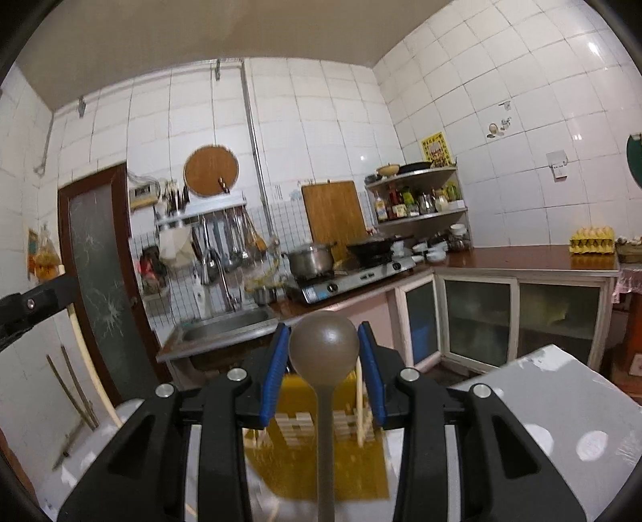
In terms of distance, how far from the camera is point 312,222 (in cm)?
168.6

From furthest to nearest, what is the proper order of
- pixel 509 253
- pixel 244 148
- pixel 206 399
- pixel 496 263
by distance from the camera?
pixel 244 148 → pixel 509 253 → pixel 496 263 → pixel 206 399

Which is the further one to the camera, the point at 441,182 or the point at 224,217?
the point at 441,182

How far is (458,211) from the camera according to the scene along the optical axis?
5.311 feet

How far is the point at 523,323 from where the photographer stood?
35.34 inches

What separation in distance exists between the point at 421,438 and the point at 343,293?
120.0 centimetres

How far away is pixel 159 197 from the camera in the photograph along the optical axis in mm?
1271

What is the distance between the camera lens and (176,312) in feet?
4.423

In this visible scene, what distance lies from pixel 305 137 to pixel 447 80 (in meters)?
1.248

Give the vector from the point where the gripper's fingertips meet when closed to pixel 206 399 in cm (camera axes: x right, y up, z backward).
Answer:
(-3.6, -0.5, 6.8)

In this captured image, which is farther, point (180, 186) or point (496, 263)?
point (180, 186)

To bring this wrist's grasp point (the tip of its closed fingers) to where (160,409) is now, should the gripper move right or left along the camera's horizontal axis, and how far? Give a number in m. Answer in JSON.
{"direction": "left", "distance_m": 0.051}

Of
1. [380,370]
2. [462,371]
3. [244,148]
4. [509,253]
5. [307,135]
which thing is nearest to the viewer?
[380,370]

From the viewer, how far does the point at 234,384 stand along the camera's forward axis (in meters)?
0.069

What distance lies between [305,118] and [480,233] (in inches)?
62.91

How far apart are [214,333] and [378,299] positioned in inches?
33.38

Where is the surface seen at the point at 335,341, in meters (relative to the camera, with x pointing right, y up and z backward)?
(0.007, -0.037, -0.116)

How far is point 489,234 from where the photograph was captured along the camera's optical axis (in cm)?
150.5

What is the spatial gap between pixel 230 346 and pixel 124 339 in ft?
3.104

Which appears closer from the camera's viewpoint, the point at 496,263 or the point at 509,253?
the point at 496,263

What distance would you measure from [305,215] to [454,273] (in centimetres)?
103.8

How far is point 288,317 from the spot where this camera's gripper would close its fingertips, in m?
0.969

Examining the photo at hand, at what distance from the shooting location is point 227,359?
1.008m

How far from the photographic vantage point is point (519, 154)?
1096 millimetres

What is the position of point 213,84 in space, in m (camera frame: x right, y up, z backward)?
(-0.825, 1.370, -1.385)

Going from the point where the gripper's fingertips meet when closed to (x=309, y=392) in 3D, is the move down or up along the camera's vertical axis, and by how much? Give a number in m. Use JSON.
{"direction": "down", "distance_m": 0.114}

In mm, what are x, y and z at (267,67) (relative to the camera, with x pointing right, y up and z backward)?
(-451, 1642, -1550)
